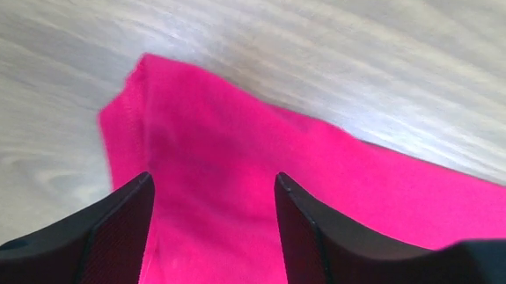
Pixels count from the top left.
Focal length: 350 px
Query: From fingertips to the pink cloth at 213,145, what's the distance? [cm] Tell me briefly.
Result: From the fingertips, the distance to the pink cloth at 213,145 comes to 4.0 cm.
